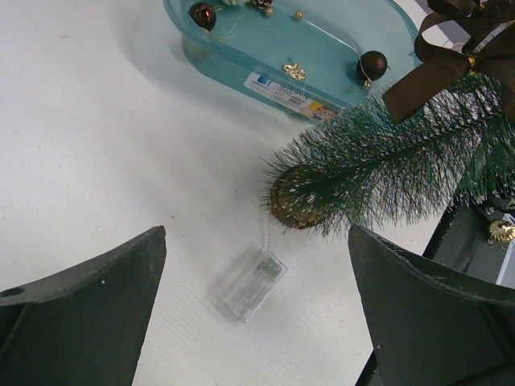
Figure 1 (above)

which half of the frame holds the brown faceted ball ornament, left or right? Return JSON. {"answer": "right"}
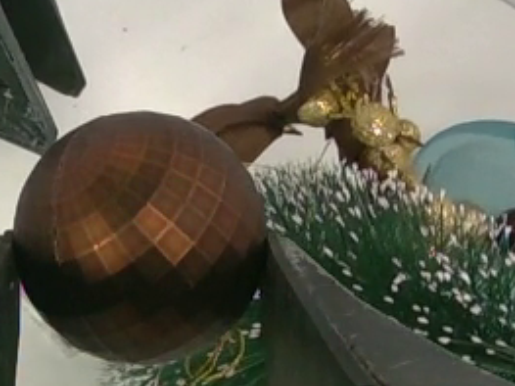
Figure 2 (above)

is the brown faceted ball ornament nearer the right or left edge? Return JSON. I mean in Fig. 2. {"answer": "left"}
